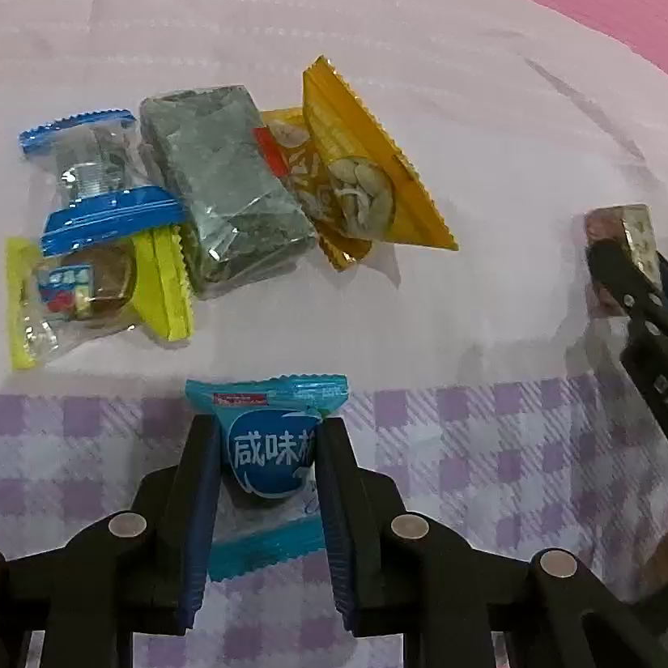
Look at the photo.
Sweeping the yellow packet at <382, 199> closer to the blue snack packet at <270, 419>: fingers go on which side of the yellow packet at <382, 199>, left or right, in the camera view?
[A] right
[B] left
[A] right
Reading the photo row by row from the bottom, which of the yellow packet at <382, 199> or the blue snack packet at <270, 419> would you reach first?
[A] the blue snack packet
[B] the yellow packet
[A] the blue snack packet
